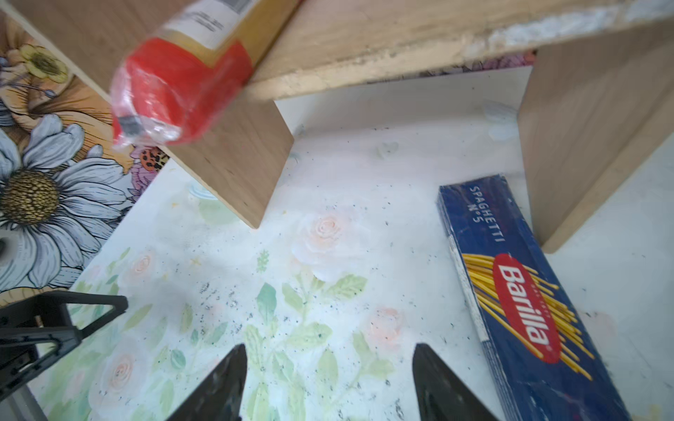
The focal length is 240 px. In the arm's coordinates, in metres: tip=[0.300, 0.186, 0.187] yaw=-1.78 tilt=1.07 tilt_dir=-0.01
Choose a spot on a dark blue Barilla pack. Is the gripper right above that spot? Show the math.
Dark blue Barilla pack: pixel (528, 309)
Where the gripper would land: (390, 372)
Offset right in the picture: about 0.122 m
Offset up in the picture: about 0.037 m
Picture right, in the arm's axes = (cos(yaw), sin(yaw)) = (cos(-1.78), sin(-1.78)) = (-0.208, -0.978)
Picture up, in the arm's axes = (-sin(yaw), cos(yaw)) = (0.978, -0.208)
Move = offset right * picture right + offset up * picture up = 0.122 * (-0.208, -0.978) + 0.037 * (0.978, -0.208) = (0.011, -0.127) m
Goal = tip + move = (0.300, 0.186) + (0.011, -0.127) = (0.311, 0.059) m
Distance to move = sqrt(0.011^2 + (-0.127)^2) = 0.127 m
Lined up (within 0.02 m)? 0.127 >= 0.02, so no
